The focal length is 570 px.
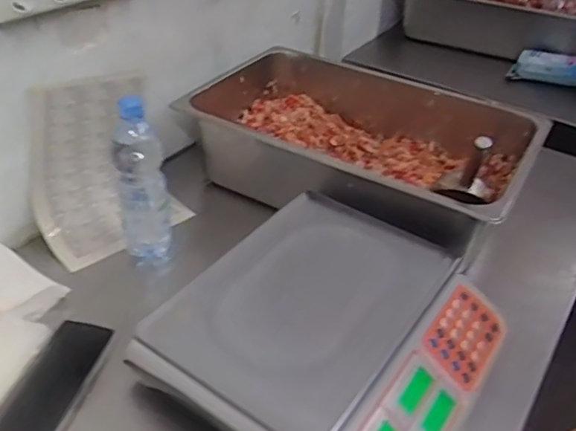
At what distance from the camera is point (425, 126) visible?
3.400 ft

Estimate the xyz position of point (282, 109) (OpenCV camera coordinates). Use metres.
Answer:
(-0.011, -0.201, 1.072)

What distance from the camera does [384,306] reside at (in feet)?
2.145

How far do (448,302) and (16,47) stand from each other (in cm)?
62.0

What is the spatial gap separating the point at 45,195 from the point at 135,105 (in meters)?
0.240

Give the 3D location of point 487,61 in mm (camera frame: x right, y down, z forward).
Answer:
(527, -409, 1499)

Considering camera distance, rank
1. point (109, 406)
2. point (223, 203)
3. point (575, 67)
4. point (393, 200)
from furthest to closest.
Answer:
point (575, 67), point (223, 203), point (393, 200), point (109, 406)

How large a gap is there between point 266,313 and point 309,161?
0.279 metres

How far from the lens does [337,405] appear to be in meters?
0.532

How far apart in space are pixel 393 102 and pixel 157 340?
680mm

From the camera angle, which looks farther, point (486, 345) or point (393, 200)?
point (393, 200)

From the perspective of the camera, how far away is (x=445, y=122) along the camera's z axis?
1003 millimetres

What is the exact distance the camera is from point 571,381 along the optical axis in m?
1.641

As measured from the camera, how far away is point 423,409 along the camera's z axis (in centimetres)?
57.7

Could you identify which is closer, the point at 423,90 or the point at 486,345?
the point at 486,345

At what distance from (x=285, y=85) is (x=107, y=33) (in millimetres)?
412

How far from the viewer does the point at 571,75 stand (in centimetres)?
128.8

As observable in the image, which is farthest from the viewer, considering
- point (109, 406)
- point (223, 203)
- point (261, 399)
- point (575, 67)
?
point (575, 67)

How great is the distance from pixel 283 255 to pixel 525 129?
1.673 ft

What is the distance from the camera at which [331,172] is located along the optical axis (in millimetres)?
798

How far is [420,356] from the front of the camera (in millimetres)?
614

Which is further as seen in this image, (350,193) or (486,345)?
(350,193)

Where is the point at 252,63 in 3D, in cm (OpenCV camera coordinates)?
(-7.0, -30.0, 111.6)
